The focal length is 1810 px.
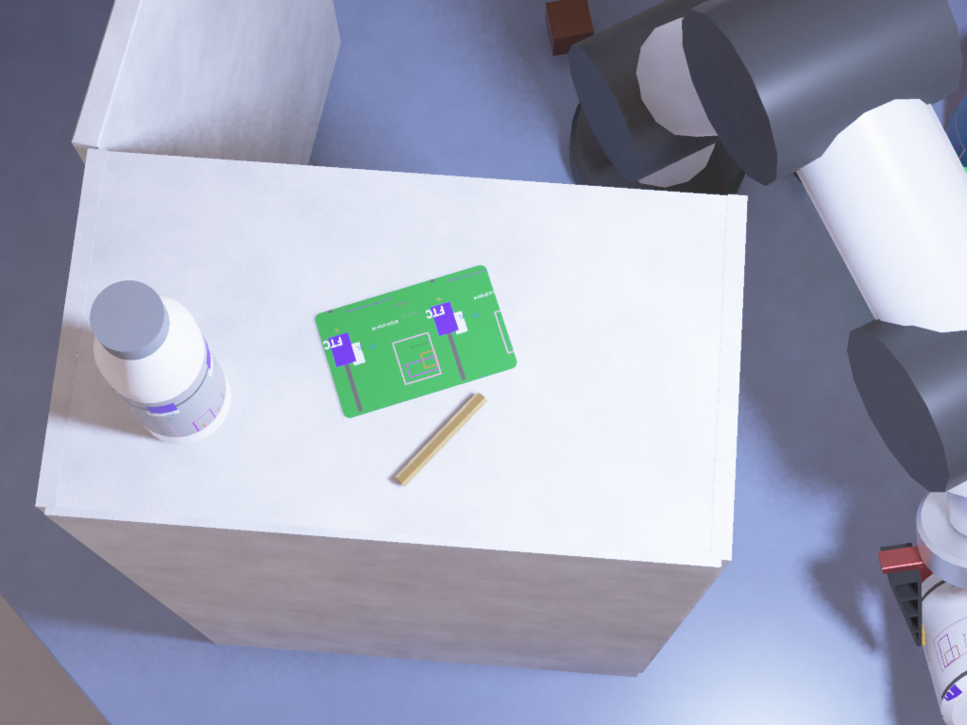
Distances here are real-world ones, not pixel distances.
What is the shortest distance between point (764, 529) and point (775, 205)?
262 mm

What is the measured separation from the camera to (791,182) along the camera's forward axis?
4.760ft

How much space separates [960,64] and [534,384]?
330 millimetres

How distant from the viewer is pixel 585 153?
1.421 m

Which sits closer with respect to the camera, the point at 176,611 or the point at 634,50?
the point at 176,611

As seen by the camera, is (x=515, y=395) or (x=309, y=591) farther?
(x=309, y=591)

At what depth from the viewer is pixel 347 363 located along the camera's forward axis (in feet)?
2.827

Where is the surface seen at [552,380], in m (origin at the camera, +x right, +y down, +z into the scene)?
(0.033, 0.009, 0.860)

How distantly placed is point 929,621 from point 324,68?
62.6 centimetres

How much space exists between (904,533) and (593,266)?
0.594m

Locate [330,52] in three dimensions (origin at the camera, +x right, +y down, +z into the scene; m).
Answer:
(-0.122, -0.248, 1.449)

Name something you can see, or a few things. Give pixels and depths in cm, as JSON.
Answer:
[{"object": "cube", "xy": [568, 24], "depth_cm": 145.3}, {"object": "card", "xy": [415, 341], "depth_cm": 86.4}]

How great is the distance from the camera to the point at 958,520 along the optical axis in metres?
1.143

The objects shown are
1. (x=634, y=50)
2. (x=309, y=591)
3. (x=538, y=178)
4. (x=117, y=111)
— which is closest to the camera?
(x=117, y=111)

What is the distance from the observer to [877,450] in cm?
139.3

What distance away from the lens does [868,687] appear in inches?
52.98

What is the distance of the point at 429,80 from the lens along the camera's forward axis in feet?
4.844

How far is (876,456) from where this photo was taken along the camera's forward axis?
1.392m
